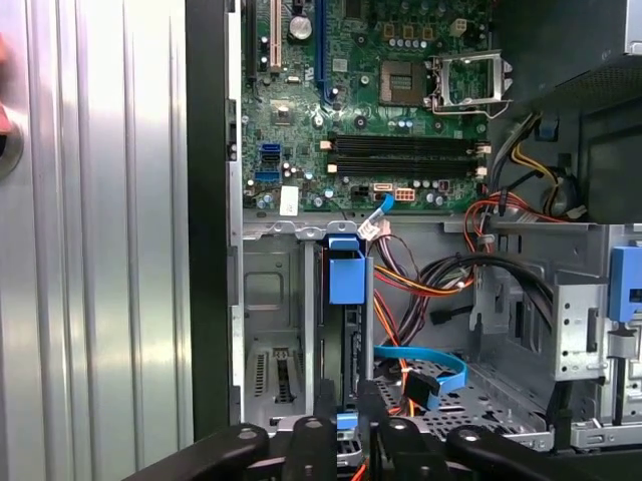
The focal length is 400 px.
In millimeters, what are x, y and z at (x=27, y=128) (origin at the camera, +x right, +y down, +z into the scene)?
(-261, -104, 349)

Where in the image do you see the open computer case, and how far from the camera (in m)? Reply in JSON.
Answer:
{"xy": [273, 281], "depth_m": 0.382}

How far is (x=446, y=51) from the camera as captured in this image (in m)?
0.37

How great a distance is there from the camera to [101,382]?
0.37 meters

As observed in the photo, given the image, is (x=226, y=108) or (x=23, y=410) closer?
(x=226, y=108)

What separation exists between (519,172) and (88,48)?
42.4 cm

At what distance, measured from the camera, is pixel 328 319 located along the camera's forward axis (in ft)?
0.77

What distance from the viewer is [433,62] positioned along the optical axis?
36.8 cm

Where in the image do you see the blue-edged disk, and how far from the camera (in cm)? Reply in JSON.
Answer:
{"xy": [346, 279], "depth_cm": 23.2}

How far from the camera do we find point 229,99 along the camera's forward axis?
0.676 feet

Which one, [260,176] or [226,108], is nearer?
[226,108]

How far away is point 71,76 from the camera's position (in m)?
0.35

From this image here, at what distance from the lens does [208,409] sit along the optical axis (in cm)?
21.0

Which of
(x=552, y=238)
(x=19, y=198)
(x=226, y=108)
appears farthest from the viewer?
(x=19, y=198)

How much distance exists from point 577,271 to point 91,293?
0.40 m

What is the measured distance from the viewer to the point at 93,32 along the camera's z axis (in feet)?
1.15

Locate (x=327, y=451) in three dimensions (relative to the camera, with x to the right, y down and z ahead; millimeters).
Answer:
(2, 48, 93)

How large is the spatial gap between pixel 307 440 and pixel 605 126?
42.0 centimetres

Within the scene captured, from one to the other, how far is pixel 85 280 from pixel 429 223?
332 mm
